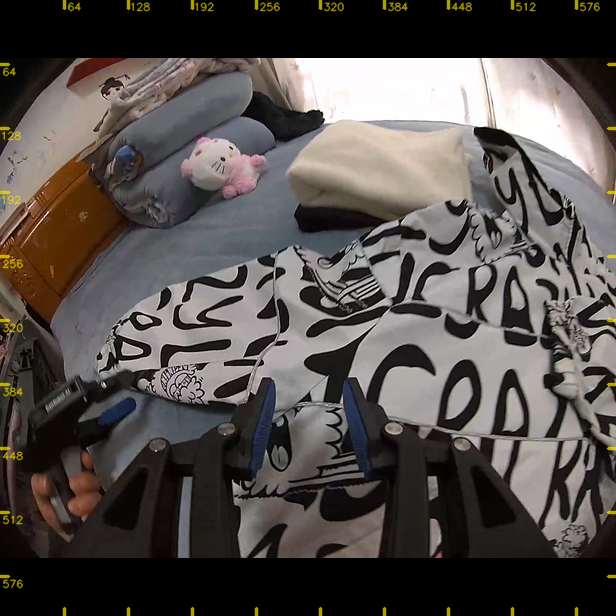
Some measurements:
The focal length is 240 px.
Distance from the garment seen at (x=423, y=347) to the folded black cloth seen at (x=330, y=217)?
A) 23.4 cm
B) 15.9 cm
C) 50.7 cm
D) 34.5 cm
A
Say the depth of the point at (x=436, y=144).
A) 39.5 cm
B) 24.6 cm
B
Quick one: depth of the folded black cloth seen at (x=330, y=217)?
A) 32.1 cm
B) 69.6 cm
A
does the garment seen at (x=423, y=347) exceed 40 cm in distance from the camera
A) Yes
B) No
B
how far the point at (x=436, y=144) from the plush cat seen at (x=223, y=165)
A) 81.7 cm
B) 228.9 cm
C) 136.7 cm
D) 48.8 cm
D
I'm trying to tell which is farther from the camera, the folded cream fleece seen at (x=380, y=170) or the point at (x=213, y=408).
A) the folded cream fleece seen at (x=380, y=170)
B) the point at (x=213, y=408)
A
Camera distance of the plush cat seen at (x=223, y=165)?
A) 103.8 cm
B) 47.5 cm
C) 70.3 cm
B
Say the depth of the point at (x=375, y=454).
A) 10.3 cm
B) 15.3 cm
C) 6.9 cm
C
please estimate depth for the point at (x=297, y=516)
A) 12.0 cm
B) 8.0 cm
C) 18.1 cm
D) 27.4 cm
A
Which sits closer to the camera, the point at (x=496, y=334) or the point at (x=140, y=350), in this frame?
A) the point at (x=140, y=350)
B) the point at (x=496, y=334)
B
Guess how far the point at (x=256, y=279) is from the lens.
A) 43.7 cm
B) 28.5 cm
B
